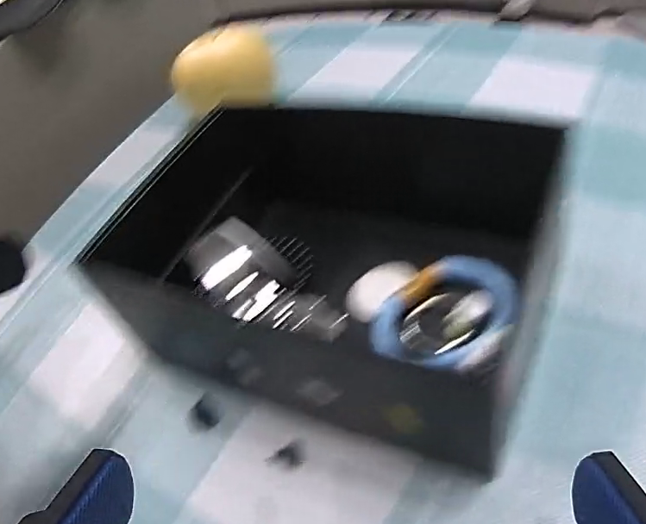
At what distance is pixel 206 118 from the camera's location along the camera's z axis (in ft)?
0.844

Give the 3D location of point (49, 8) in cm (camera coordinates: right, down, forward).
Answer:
(-23.7, -22.2, 37.8)

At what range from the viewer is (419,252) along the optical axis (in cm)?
25.4

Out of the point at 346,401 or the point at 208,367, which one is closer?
the point at 346,401

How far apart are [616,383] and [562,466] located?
42 mm

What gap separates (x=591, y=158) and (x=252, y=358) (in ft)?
0.726

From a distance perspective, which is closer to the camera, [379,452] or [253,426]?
[379,452]

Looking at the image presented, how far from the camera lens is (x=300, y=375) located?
0.569ft

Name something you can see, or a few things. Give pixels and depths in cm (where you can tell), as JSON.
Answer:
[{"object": "yellow apple", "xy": [225, 71], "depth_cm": 34.9}, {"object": "silver watch band", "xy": [229, 265]}, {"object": "open black box", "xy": [341, 385], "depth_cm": 16.5}, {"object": "blue bangle", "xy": [393, 329]}]

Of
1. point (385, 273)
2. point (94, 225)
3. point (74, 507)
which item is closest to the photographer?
point (74, 507)

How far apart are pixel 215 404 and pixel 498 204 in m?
0.154

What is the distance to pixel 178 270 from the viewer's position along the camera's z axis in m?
0.257

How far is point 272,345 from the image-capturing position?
6.54 inches

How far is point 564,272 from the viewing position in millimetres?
226

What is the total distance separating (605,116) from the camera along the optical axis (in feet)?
0.977

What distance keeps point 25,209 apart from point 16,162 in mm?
45

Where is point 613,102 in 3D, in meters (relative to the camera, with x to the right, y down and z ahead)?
(0.192, -0.111, 0.307)

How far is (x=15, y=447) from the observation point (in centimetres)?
23.9
